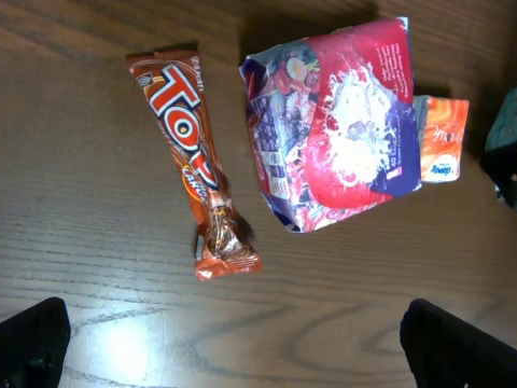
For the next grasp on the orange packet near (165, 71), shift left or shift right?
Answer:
Left
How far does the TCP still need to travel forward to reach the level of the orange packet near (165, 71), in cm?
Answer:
17.5 cm
